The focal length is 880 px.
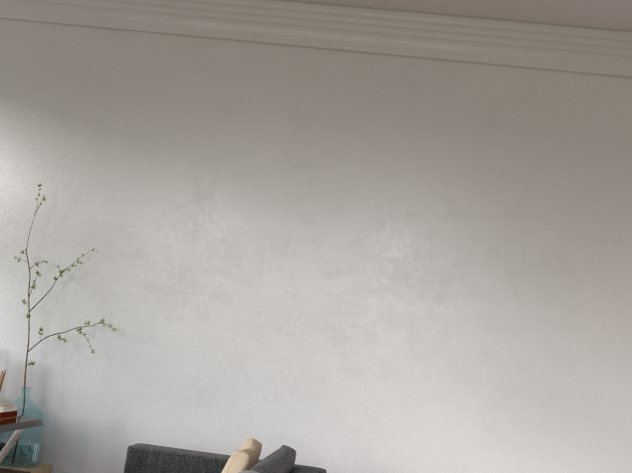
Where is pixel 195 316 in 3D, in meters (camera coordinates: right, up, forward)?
(-0.90, -0.60, 6.61)

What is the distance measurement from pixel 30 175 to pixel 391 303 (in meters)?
2.95

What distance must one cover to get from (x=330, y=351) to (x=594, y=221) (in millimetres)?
2151

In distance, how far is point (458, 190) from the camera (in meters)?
6.55

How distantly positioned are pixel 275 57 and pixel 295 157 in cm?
80

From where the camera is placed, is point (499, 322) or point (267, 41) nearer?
point (499, 322)

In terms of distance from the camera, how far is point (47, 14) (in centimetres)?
703

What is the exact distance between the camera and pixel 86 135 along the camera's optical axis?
6882 millimetres

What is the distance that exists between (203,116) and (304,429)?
2.49 metres

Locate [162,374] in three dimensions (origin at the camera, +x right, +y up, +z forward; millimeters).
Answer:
(-1146, -1032, 6567)

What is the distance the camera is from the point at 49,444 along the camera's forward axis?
6569 millimetres

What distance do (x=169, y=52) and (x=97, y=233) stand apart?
4.93 ft

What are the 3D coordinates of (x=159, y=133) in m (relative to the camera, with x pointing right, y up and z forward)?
(-1.19, 0.78, 6.83)

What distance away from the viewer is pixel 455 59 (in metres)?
6.68

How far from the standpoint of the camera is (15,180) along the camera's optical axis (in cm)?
688

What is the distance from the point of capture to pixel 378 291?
6.51 metres

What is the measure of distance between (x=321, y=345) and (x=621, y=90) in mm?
2900

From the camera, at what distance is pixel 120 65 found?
6.94m

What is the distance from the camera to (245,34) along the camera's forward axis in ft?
22.5

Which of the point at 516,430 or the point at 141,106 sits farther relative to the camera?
the point at 141,106
